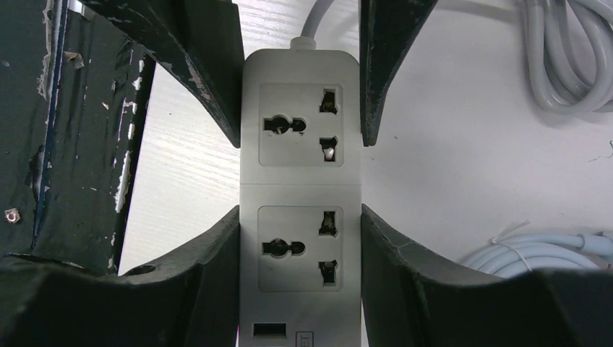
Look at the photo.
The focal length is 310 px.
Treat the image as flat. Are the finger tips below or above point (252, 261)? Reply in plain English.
The finger tips appear above point (252, 261) in the image.
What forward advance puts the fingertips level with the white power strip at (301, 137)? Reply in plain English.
The approach-axis offset between the TCP and the white power strip at (301, 137) is 0.006 m.
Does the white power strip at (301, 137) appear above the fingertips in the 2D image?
Yes.
